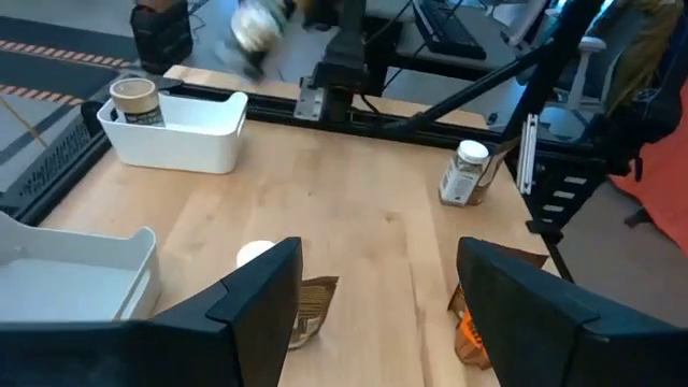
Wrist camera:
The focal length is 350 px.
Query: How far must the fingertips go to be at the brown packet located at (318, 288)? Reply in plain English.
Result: 220 millimetres in a straight line.
